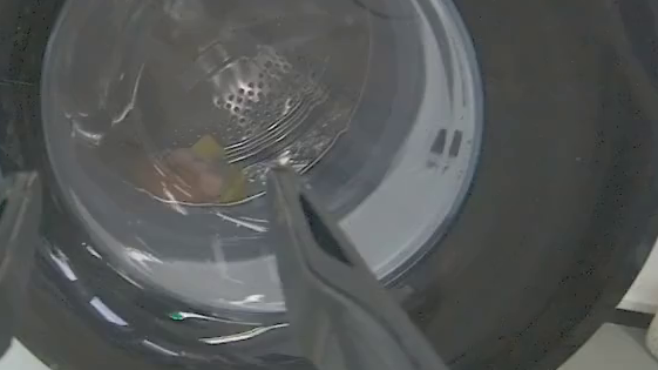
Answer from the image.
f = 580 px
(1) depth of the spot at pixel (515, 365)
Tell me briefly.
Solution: The spot at pixel (515, 365) sits about 43.7 cm away.
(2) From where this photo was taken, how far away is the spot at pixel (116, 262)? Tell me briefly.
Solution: It's roughly 48.0 cm from the lens.
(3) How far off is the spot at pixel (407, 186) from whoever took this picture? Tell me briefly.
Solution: Roughly 52.8 cm.
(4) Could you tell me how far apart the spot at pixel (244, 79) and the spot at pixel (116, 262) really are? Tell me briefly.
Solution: Straight line: 19.5 cm.
